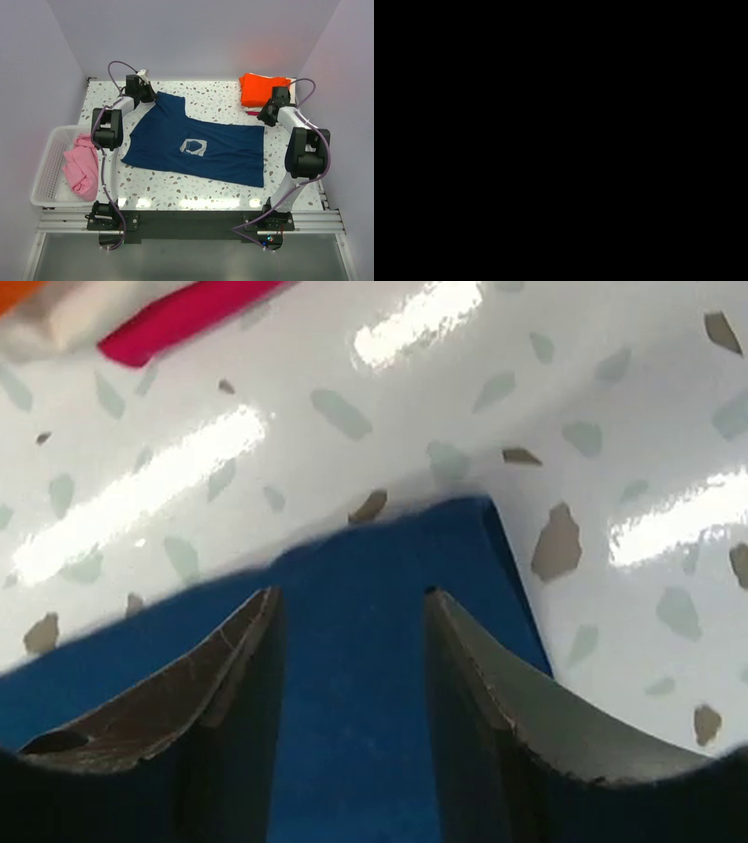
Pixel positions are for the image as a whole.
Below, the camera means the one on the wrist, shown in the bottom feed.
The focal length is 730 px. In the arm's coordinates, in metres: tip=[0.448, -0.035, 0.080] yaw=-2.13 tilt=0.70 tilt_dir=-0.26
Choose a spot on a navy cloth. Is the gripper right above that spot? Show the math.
Navy cloth: pixel (343, 790)
Spot straight below the gripper: (404, 538)
Offset right in the image ≈ -0.020 m
Offset up in the image ≈ -0.087 m
Image right, in the arm's axes = (cos(yaw), sin(yaw)) = (cos(-2.13), sin(-2.13)) = (-0.531, -0.848)
Image up, in the arm's axes = (-sin(yaw), cos(yaw)) = (0.848, -0.531)
Move = offset right * image right + offset up * image up = -0.020 * (-0.531, -0.848) + (-0.087) * (0.848, -0.531) = (-0.063, 0.063) m
New position = tip + move = (0.448, -0.035) + (-0.063, 0.063) = (0.385, 0.028) m
Length of the move = sqrt((-0.063)^2 + 0.063^2) = 0.089 m
Lined up (within 0.02 m)? 0.089 >= 0.02, so no
